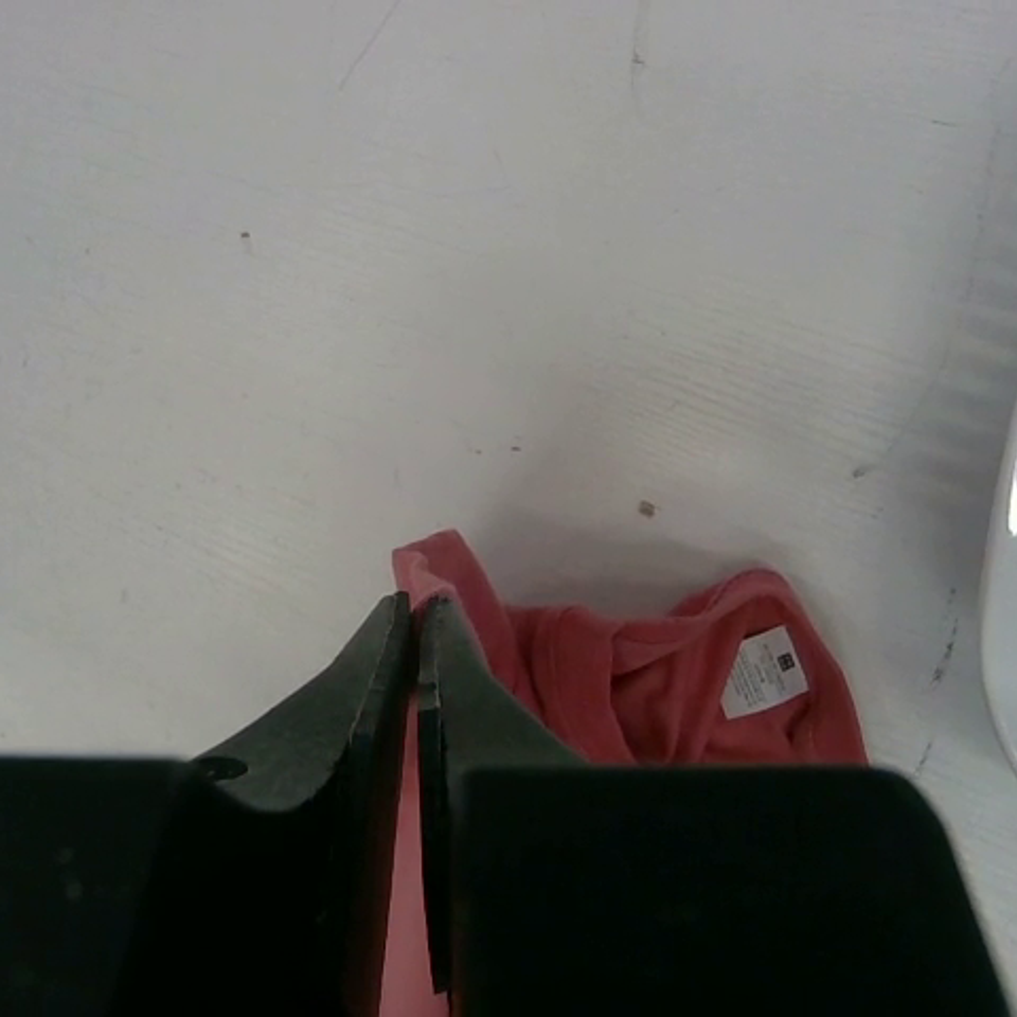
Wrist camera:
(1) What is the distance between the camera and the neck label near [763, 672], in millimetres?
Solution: 300mm
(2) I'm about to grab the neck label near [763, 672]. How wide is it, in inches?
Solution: 1.1in
